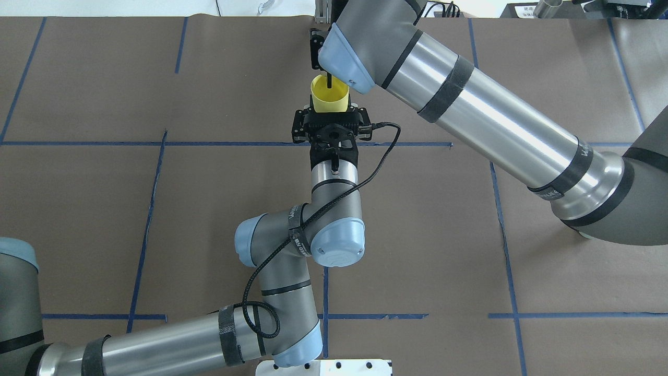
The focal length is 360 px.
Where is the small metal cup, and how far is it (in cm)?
(545, 9), 107.7 cm
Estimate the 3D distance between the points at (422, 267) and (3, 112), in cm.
110.0
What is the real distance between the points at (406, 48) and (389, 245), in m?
0.51
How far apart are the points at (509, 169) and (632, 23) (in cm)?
99.5
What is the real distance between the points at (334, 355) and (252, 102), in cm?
63.1
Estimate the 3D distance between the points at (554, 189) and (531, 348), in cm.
48.1
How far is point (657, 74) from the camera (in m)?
0.98
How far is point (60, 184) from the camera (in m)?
0.85
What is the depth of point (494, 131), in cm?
39.9
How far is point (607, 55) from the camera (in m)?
1.00
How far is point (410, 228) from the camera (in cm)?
82.4
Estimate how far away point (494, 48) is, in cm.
100.4
